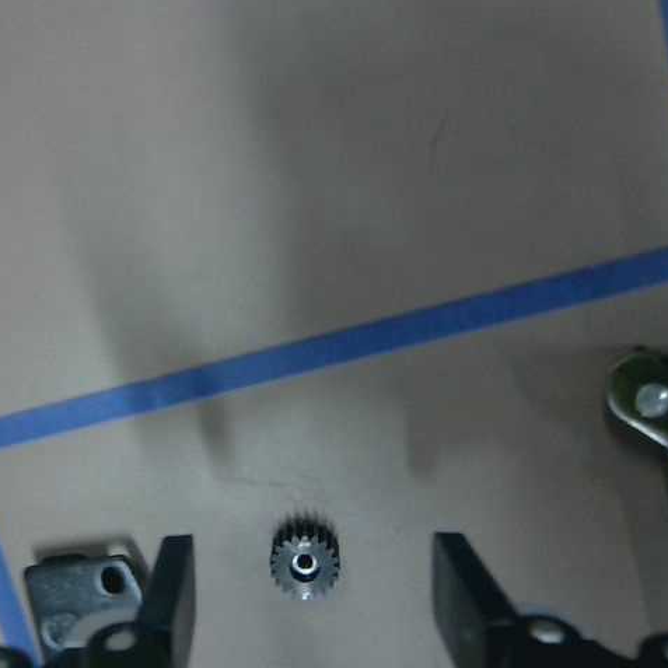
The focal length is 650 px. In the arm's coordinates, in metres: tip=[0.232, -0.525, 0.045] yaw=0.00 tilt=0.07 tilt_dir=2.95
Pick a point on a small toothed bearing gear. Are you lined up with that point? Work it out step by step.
Small toothed bearing gear: at (305, 563)
Going straight down, the gripper lands at: (312, 504)
Gap right in the picture ≈ -0.002 m
Gap up in the picture ≈ -0.017 m
Picture right, in the arm's axes = (cos(yaw), sin(yaw)) = (cos(0.00), sin(0.00)) = (1.000, 0.000)
Picture up, in the arm's axes = (-sin(yaw), cos(yaw)) = (0.000, 1.000)
Move = gap right × picture right + gap up × picture up = -0.002 × (1.000, 0.000) + (-0.017) × (0.000, 1.000) = (-0.002, -0.017) m
Goal = tip + move = (0.232, -0.525) + (-0.002, -0.017) = (0.230, -0.542) m
Distance to move = √((-0.002)² + (-0.017)²) = 0.017 m
Lined up (within 0.02 m)? 0.017 < 0.02, so yes
